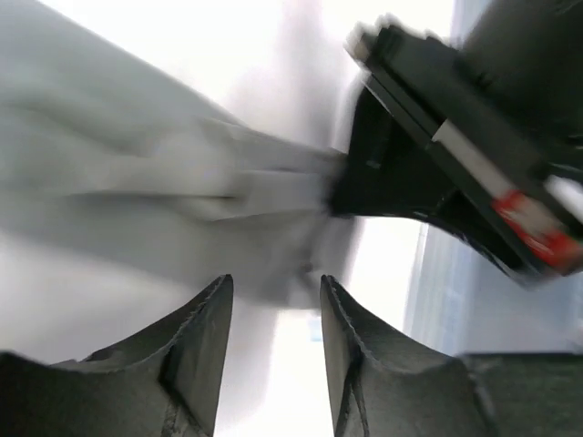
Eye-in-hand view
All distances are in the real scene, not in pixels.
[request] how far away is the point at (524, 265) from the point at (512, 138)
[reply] ~3.5 centimeters
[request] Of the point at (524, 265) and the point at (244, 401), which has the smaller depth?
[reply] The point at (524, 265)
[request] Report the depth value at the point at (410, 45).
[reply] ~11.2 centimeters
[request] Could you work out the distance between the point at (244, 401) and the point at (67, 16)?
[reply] ~18.3 centimeters
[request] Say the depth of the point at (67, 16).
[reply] ~12.3 centimeters
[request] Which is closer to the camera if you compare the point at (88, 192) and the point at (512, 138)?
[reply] The point at (512, 138)
